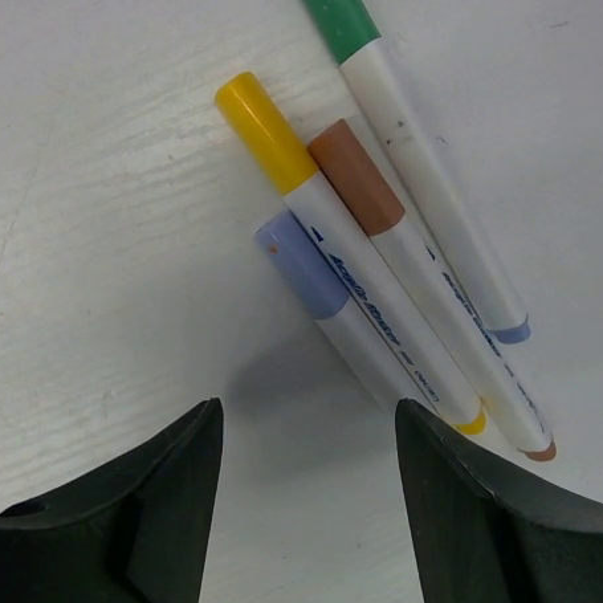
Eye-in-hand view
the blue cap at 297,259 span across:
0.5 inches
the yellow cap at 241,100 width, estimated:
0.5 inches
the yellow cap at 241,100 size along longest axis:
1.2 inches
